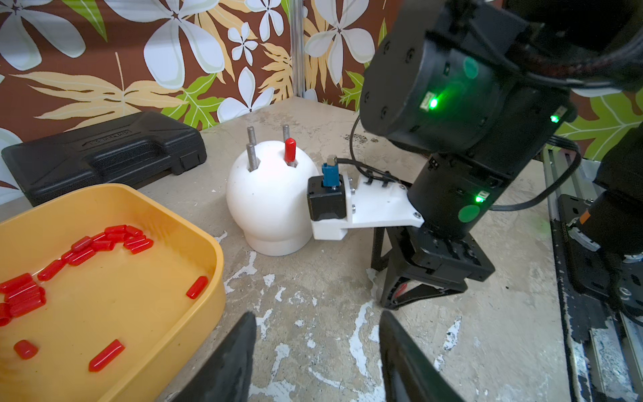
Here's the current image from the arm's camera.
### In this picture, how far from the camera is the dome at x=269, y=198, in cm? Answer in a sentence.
The camera is separated from the dome at x=269, y=198 by 23.8 centimetres.

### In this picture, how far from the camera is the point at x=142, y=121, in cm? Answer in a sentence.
The camera is separated from the point at x=142, y=121 by 44.0 centimetres.

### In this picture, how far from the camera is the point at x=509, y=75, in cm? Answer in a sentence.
The camera is separated from the point at x=509, y=75 by 11.8 centimetres.

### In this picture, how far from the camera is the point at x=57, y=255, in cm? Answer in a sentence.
The camera is separated from the point at x=57, y=255 by 26.7 centimetres.

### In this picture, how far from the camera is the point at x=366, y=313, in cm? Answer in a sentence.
The camera is separated from the point at x=366, y=313 by 23.8 centimetres.

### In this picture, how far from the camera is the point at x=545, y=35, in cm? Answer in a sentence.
The camera is separated from the point at x=545, y=35 by 10.8 centimetres.

